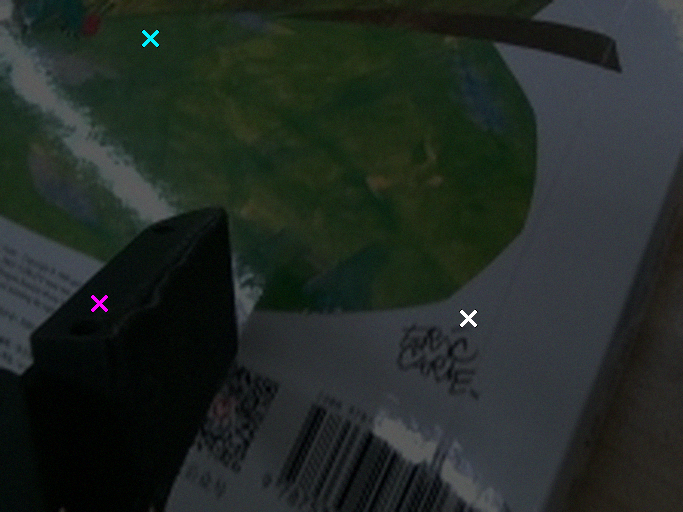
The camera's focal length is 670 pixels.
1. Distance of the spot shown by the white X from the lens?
8.8 cm
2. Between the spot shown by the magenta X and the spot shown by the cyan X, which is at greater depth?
The spot shown by the cyan X
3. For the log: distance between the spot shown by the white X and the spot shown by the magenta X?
4.5 cm
